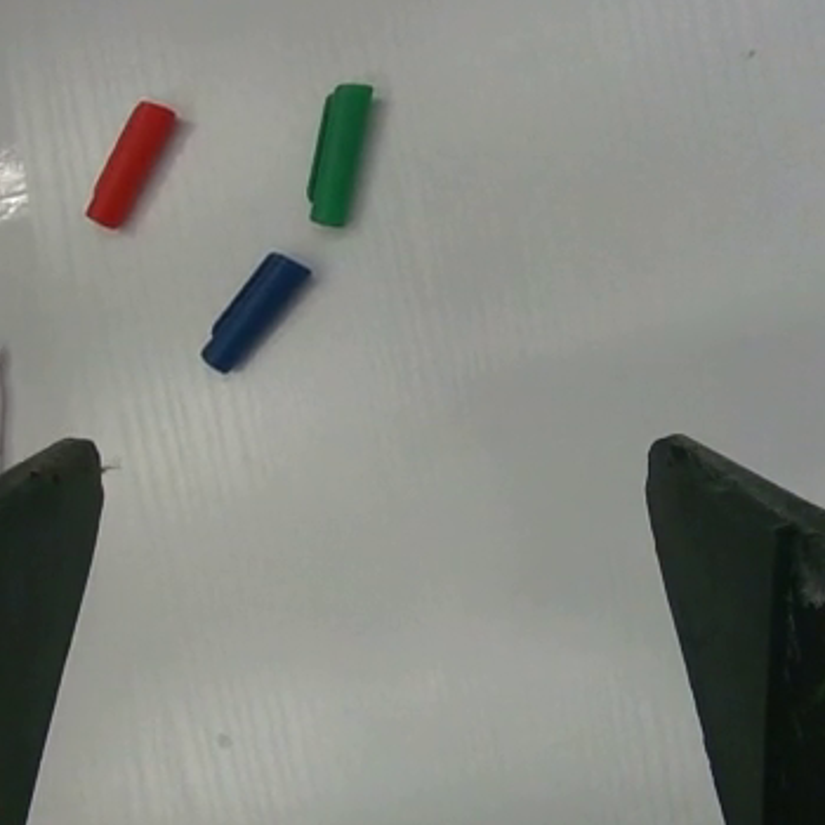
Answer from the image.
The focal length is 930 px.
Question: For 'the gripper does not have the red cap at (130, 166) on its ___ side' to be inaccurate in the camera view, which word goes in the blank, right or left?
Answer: left

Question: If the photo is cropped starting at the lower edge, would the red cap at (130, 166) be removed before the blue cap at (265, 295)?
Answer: no

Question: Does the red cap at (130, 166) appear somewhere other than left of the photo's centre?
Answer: no

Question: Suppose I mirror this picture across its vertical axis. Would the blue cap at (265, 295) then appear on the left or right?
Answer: right

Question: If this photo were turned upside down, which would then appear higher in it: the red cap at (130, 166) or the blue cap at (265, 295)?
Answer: the blue cap

